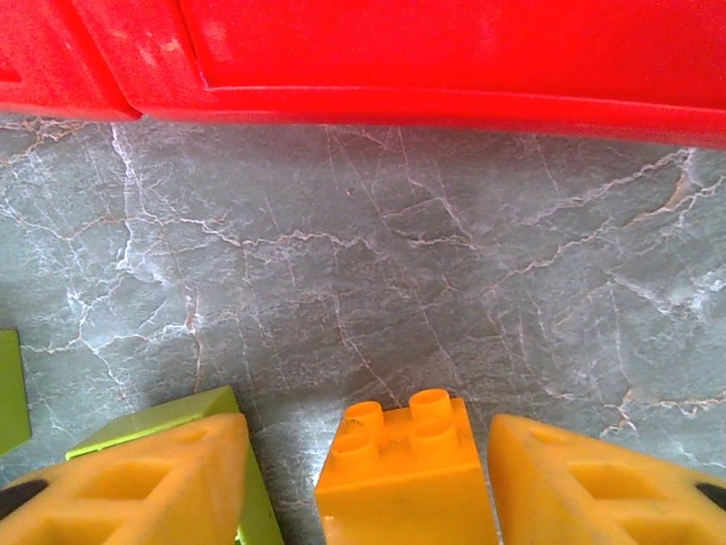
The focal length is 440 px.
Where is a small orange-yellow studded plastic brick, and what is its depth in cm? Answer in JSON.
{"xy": [403, 483], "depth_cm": 7.6}
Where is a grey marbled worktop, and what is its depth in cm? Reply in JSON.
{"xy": [373, 262], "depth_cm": 10.9}
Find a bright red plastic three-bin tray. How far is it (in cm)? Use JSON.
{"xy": [454, 57], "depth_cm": 6.5}
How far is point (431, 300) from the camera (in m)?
0.108
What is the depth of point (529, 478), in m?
0.071
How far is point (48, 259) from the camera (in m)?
0.117
